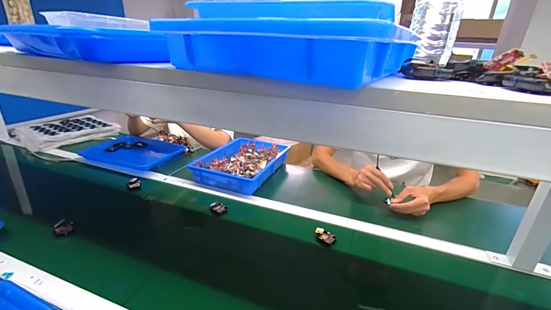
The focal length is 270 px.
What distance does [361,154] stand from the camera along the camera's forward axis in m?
1.058

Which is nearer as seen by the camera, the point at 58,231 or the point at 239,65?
the point at 239,65

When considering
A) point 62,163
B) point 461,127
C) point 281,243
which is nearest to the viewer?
point 461,127

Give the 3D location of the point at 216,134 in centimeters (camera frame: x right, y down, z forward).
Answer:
(-23.6, -8.4, 108.4)

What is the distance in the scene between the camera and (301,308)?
0.757 metres

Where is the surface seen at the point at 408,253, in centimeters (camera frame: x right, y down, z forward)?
(48.7, 36.1, 98.2)

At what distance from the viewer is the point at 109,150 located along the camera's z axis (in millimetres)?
1062

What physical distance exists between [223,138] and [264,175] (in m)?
0.308

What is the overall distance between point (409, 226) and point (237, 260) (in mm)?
504

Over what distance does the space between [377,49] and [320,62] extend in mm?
47

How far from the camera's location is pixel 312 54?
0.623 feet

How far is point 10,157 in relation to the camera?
1121 millimetres

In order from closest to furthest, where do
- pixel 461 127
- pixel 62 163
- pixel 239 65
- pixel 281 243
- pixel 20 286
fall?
pixel 461 127 → pixel 239 65 → pixel 20 286 → pixel 281 243 → pixel 62 163

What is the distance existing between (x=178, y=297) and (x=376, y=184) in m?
0.599

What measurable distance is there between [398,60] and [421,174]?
0.822 meters

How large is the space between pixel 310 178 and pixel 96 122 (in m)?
1.094

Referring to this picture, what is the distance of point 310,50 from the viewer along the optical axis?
0.188 meters

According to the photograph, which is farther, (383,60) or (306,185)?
(306,185)

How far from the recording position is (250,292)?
29.47 inches

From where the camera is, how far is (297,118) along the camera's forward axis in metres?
0.244

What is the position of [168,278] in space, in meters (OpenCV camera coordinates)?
(-0.249, 0.289, 0.626)

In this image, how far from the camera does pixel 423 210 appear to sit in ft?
2.396
